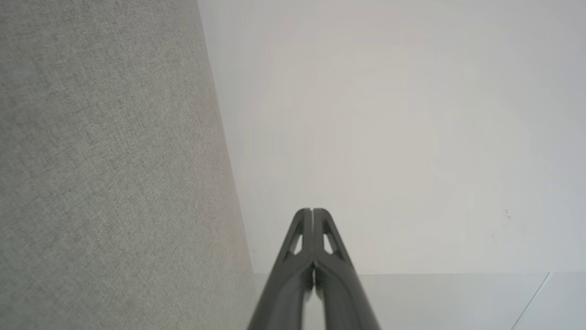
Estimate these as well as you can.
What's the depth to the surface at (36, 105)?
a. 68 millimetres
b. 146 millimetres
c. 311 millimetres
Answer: b
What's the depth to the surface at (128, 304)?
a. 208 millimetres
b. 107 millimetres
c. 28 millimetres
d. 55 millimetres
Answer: a
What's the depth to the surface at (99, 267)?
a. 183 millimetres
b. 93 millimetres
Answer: a
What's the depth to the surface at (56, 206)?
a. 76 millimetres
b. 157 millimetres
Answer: b
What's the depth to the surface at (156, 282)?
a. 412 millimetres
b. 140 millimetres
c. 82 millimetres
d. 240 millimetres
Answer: d
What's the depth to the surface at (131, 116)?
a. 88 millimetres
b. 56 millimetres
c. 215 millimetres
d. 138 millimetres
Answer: c
